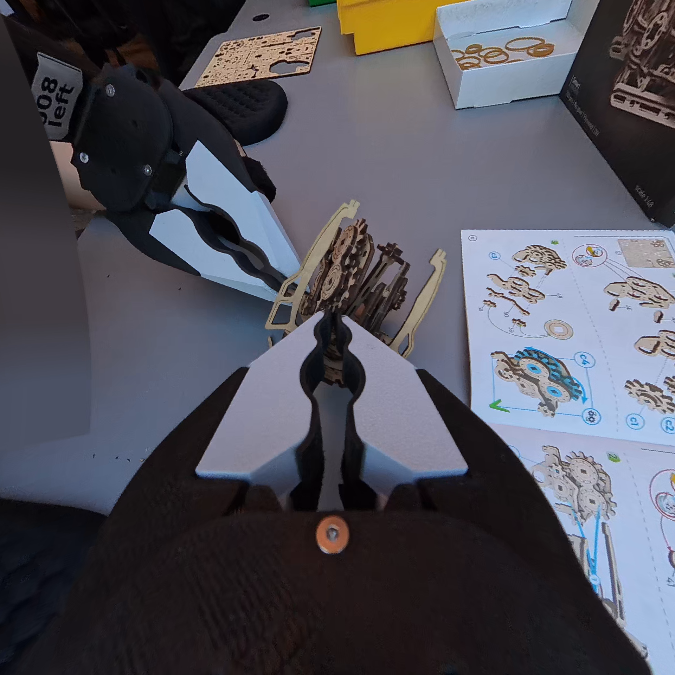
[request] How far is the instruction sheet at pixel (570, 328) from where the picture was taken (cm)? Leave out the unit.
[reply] 17.6
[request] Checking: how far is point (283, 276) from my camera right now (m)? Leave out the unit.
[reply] 0.170
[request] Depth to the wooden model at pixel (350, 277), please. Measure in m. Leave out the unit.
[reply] 0.141
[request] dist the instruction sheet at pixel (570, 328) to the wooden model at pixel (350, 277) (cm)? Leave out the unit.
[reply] 14.4
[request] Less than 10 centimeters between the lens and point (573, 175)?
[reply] no
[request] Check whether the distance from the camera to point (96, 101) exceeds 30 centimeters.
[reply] no
